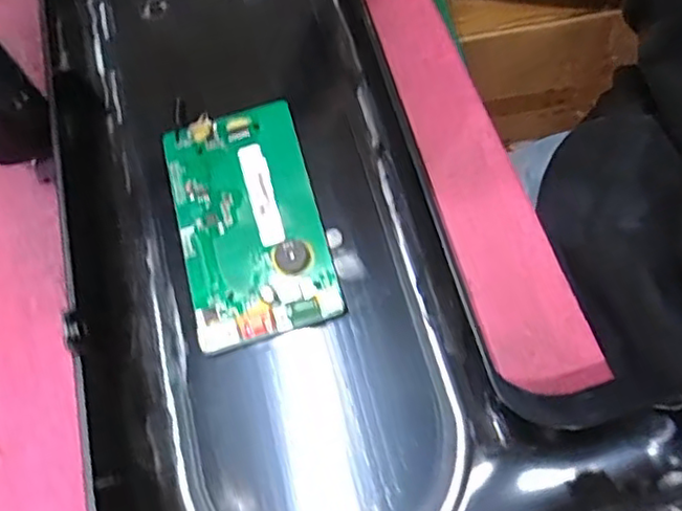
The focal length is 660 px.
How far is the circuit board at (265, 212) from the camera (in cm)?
29.0
